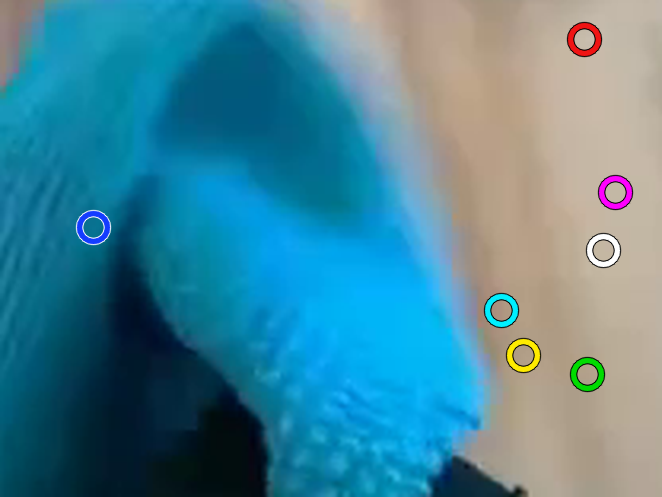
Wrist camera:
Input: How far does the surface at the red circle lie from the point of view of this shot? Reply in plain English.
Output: The image puts the surface at the red circle at a depth of 31.1 cm.
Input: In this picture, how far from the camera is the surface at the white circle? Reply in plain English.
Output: The depth of the surface at the white circle is 26.1 cm.
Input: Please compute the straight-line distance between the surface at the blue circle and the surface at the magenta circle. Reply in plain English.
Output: Between the surface at the blue circle and the surface at the magenta circle, the distance is 19.6 cm.
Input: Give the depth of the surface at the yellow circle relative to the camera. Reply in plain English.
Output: The distance from the camera to the surface at the yellow circle comes out to 23.8 cm.
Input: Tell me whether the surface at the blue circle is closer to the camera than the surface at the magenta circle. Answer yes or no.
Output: yes
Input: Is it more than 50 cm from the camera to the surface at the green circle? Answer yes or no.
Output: no
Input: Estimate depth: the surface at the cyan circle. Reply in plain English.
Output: In camera coordinates, the surface at the cyan circle has a depth of 24.5 cm.
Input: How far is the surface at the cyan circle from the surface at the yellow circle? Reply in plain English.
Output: Measured point to point, the surface at the cyan circle and the surface at the yellow circle are 1.2 cm apart.
